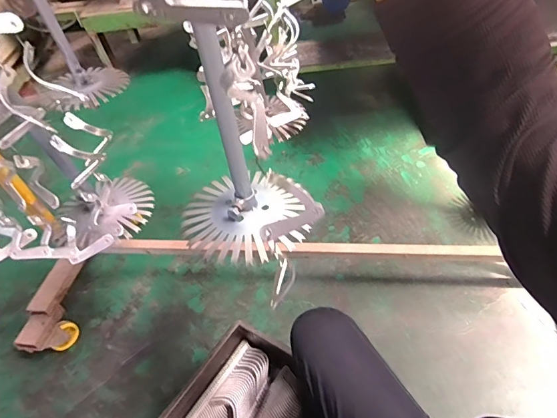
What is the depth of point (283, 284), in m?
0.513
